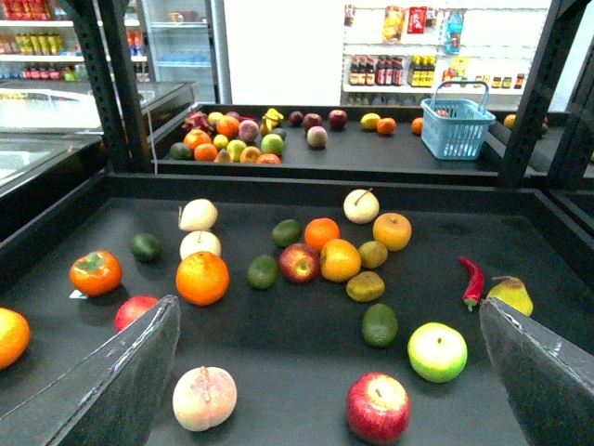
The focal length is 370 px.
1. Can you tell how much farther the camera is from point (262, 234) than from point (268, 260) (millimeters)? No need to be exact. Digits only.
157
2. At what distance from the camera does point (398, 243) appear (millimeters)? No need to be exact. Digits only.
832
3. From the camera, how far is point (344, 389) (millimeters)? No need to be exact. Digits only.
544
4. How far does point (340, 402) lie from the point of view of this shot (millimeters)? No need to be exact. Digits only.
527
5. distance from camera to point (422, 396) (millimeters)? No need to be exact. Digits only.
534
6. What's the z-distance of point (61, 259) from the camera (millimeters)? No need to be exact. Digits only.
823
